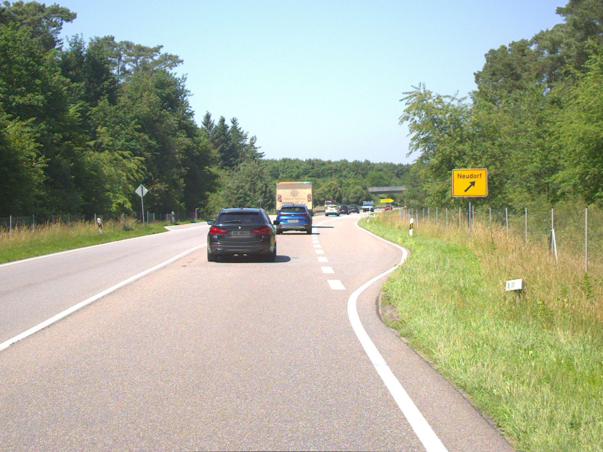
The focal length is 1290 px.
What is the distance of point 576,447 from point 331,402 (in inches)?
106

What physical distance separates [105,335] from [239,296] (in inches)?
267

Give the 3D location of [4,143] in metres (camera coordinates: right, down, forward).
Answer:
(-13.22, -3.64, 57.20)

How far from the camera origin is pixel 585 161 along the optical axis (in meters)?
74.3

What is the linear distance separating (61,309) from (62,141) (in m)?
52.7

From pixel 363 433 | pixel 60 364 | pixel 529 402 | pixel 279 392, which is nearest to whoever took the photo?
pixel 363 433

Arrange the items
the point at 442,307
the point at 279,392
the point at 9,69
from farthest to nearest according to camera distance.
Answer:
the point at 9,69 > the point at 442,307 > the point at 279,392

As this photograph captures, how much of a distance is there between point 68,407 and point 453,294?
10.8 m

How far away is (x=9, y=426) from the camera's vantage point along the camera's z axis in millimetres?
8852

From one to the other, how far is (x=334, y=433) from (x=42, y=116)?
64.1 m

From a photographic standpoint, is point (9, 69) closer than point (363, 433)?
No

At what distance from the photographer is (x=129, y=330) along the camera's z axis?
15.6m

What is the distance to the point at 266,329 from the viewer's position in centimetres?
1590

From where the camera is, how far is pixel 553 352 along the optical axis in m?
12.4

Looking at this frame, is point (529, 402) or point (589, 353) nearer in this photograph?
point (529, 402)

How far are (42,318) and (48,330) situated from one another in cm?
166

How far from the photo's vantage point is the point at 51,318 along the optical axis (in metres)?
17.0

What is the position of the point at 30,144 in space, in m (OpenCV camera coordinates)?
(-12.44, -3.72, 59.01)

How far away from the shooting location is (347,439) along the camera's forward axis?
853 cm

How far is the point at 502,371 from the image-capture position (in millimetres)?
11303

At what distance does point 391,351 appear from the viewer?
1372 cm

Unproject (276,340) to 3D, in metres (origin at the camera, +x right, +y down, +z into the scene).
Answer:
(-0.29, 1.30, 14.71)

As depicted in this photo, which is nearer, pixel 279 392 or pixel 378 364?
pixel 279 392
